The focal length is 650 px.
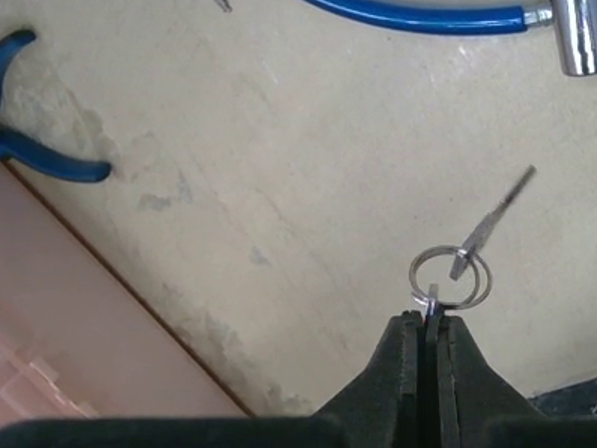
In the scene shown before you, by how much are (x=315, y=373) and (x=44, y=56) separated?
302 mm

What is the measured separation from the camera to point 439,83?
0.322 m

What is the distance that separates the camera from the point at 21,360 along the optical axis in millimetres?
522

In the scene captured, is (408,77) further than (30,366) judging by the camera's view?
No

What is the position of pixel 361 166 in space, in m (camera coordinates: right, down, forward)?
(0.037, -0.034, 0.382)

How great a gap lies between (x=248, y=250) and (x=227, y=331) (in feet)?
0.349

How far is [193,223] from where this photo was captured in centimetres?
50.5

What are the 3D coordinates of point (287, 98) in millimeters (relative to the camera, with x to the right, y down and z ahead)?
(-5, -73, 386)

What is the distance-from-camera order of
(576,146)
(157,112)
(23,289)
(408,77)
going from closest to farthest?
1. (576,146)
2. (408,77)
3. (157,112)
4. (23,289)

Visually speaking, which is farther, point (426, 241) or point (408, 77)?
point (426, 241)

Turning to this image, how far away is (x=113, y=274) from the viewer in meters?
0.609

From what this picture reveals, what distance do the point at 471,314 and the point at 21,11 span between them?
14.22 inches

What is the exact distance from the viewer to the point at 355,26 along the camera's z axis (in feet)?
1.095

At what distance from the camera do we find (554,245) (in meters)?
0.335

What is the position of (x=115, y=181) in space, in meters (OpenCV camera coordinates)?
(-0.134, -0.033, 0.531)

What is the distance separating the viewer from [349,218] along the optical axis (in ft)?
1.350

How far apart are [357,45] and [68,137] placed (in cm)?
27.9

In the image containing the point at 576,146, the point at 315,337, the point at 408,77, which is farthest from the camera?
the point at 315,337

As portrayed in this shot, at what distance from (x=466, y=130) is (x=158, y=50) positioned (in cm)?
20.5

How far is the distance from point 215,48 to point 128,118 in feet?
0.359

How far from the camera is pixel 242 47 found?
38.4 cm

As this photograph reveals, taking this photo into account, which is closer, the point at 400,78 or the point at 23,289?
the point at 400,78

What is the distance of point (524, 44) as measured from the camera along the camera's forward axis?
285mm
